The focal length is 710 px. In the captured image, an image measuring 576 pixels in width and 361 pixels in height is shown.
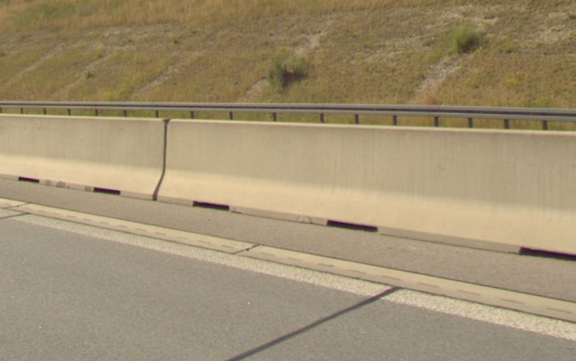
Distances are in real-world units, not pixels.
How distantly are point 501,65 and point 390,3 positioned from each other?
10355 millimetres

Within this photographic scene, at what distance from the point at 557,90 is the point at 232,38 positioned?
21.0 meters

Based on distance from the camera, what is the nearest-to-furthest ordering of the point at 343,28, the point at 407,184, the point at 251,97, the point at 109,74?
the point at 407,184
the point at 251,97
the point at 343,28
the point at 109,74

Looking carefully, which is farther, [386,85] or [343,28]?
[343,28]

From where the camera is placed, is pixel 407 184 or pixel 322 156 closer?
pixel 407 184

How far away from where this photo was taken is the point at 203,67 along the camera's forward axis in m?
38.2

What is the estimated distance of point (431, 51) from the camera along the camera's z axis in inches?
1177

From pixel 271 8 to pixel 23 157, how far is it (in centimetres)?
3254

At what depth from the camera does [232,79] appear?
35.4 metres

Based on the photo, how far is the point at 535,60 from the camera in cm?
2639

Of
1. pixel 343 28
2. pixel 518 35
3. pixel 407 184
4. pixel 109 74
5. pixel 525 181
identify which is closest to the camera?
pixel 525 181

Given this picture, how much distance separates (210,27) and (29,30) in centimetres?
2482

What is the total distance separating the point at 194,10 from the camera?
157ft

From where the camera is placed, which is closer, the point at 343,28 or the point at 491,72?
the point at 491,72

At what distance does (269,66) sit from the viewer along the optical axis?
34924 mm

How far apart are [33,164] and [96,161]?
158cm

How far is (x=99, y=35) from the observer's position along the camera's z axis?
51.2m

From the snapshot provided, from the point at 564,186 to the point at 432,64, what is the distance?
78.2 feet

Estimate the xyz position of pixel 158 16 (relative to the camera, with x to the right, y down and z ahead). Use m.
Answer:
(-9.33, -11.34, 49.59)

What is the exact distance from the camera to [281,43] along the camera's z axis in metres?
37.0

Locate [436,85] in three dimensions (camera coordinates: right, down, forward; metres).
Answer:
(5.74, -3.57, 27.46)

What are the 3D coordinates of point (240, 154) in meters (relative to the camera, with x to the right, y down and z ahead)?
(-0.56, -0.29, 8.28)

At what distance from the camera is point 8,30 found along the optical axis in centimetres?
6401
